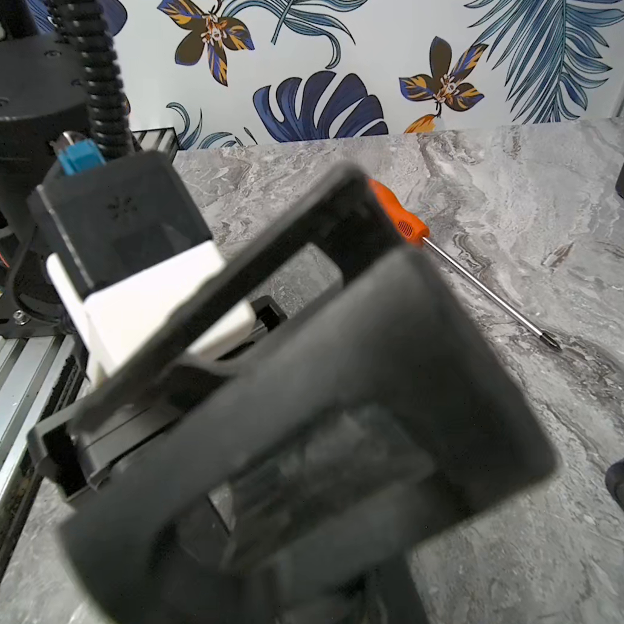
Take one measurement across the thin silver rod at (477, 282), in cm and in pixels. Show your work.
Actual size ~ 15.3 cm
Edges: (422, 239), (559, 348)
Size in the image = sqrt((559 - 422)**2 + (348 - 239)**2) = 175 px
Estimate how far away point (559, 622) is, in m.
0.195
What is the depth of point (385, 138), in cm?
59.5
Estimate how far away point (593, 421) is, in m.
0.269
